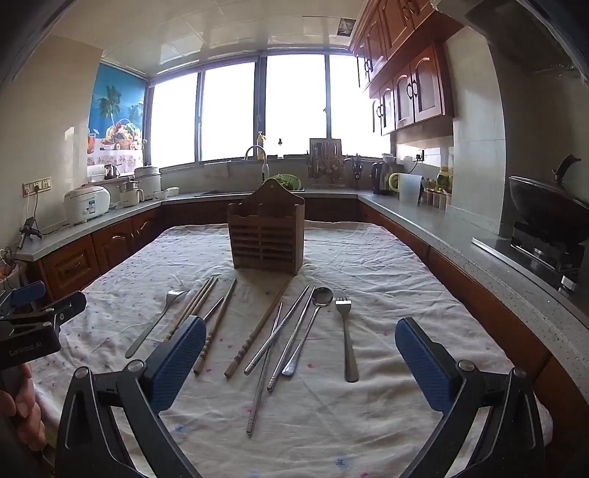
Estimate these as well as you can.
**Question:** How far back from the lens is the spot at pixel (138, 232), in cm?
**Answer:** 122.3

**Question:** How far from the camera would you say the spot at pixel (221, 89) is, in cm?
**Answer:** 180.8

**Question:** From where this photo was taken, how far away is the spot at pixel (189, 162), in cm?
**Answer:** 205.5

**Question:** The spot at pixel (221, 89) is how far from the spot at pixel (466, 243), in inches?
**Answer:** 97.4

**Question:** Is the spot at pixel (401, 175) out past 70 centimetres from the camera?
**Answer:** yes

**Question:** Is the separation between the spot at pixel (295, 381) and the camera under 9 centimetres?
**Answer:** no

